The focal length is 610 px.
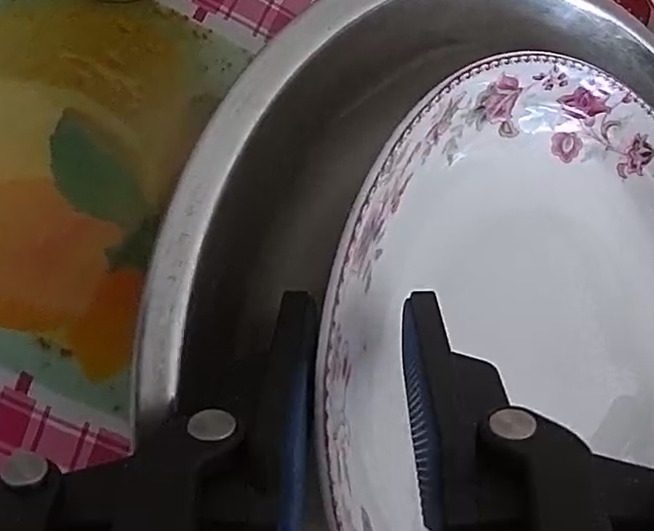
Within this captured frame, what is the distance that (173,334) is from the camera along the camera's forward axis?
0.308ft

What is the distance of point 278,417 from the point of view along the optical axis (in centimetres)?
8.7

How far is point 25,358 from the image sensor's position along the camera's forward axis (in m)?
0.14

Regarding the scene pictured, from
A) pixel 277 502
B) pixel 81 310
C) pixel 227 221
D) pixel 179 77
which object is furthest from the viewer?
pixel 179 77

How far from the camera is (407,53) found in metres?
0.13

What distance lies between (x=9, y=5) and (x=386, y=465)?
0.16 m

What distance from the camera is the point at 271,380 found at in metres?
0.10

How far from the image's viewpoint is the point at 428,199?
15.0 cm

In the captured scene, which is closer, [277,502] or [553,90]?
[277,502]

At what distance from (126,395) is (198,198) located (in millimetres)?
72

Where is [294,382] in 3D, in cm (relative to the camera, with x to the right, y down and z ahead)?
(-0.5, 1.9, 9.5)

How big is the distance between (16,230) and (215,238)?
0.234 ft

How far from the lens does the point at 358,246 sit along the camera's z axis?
0.12 m

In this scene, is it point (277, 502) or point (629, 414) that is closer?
point (277, 502)

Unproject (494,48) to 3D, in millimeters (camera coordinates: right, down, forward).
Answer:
(44, -56, 148)

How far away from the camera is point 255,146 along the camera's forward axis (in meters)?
0.11

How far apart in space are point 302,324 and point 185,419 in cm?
3.0

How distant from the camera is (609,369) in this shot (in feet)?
0.60

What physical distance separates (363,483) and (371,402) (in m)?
0.02

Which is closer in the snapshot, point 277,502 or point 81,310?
point 277,502

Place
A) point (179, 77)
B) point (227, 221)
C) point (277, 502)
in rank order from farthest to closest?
point (179, 77) → point (227, 221) → point (277, 502)

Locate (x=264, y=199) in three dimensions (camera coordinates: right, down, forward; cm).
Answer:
(-1.1, -1.2, 11.1)
